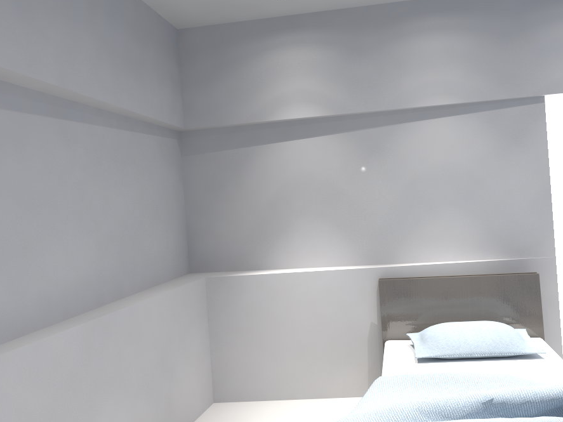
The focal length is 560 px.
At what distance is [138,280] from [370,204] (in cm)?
169

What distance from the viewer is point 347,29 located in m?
3.99

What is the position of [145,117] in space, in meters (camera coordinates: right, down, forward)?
(-0.87, -0.60, 3.58)

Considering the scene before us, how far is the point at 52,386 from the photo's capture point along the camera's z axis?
2.40 meters

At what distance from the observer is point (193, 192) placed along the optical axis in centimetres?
434

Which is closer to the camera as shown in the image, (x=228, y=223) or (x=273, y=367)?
(x=273, y=367)

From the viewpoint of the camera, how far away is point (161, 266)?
3.87 m

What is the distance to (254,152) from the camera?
167 inches

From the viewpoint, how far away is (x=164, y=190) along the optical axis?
3.99m

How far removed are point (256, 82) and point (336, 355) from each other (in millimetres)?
2046

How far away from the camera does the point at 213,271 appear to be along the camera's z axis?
432cm

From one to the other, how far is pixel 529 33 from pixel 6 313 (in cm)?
355

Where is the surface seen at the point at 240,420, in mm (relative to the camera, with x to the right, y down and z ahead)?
(-268, 1364, 3696)

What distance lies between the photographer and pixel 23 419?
7.32ft

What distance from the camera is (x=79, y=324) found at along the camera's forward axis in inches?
103

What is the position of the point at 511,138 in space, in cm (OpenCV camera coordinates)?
(159, -50, 385)

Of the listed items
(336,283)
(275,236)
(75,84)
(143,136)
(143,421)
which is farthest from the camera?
(275,236)

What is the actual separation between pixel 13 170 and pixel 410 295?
2.56m

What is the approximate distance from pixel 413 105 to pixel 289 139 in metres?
0.92

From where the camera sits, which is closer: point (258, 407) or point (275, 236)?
point (258, 407)

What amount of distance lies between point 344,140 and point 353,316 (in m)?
1.26

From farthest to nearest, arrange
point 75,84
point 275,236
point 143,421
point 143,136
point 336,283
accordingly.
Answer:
point 275,236 → point 336,283 → point 143,136 → point 143,421 → point 75,84

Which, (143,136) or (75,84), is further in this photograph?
(143,136)
